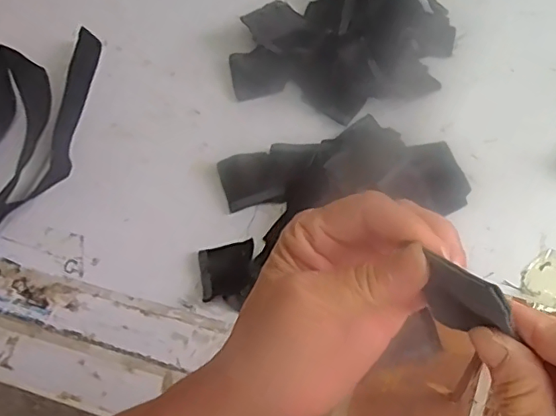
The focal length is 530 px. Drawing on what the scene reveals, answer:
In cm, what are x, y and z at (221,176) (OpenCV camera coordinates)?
(-4.6, -2.6, 50.4)

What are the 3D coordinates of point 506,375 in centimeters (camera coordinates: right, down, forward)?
(8.0, 5.9, 17.0)

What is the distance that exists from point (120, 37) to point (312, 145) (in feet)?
0.80

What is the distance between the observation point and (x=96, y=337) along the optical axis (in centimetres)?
47.1

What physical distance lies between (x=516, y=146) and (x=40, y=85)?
0.40 m

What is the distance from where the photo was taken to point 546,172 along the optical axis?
443mm

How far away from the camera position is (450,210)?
0.44 m

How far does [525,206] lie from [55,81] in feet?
1.48

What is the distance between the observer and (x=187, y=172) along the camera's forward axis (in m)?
0.52

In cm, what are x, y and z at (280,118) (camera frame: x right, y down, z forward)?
(0.7, -8.2, 51.7)

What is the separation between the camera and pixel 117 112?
0.57 m

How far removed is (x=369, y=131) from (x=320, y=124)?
48 millimetres

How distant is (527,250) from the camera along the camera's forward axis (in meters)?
0.41

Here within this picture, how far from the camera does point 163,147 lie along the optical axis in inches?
21.06

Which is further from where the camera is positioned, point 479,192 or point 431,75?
point 431,75

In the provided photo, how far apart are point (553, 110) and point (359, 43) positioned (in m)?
0.19

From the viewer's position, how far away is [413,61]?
50.6 centimetres

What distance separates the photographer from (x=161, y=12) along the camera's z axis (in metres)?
0.60

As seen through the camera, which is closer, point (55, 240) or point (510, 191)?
point (510, 191)

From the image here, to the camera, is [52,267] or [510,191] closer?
[510,191]

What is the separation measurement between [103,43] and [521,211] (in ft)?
1.47
